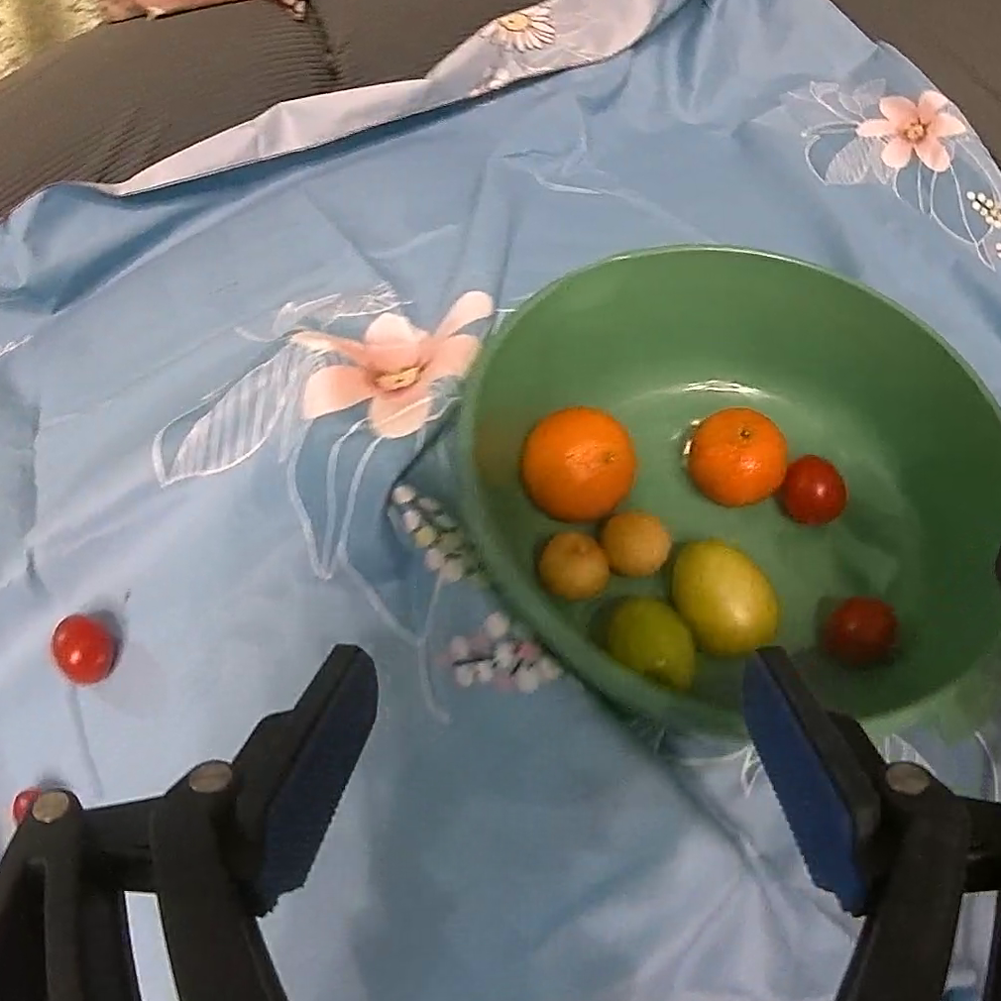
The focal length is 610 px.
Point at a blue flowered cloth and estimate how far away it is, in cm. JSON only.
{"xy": [452, 979], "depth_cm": 15.0}
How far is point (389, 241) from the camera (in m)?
0.356
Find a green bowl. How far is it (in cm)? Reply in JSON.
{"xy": [661, 340], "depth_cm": 26.5}
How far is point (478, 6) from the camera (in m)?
0.432
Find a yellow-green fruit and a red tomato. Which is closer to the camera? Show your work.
Yellow-green fruit: at (722, 595), depth ≈ 20.5 cm
Red tomato: at (815, 488), depth ≈ 23.5 cm
Compare the depths: 20.5 < 23.5
Closer: yellow-green fruit
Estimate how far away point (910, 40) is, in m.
0.449
